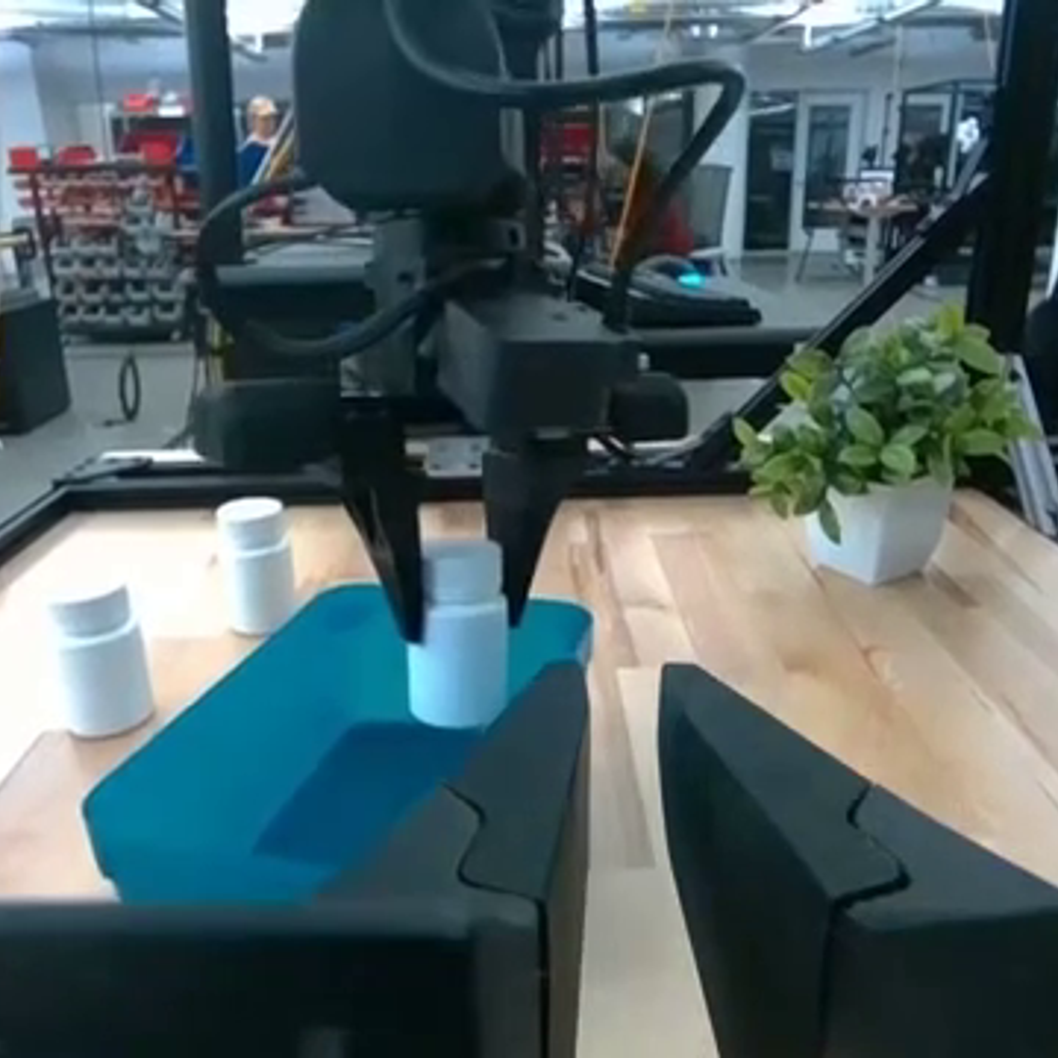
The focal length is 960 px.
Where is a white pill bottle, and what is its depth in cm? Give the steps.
Position in the image: (456, 642)
Opposite edges: (456, 542), (456, 727)
Span in the image = 727 - 542 = 185 px
Actual span ≈ 7.5 cm
Distance = focal length · actual span / span in the image = 960 · 7.5 / 185 = 38.9 cm
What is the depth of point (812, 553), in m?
0.647
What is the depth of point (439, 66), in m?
0.261
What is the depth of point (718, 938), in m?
0.083
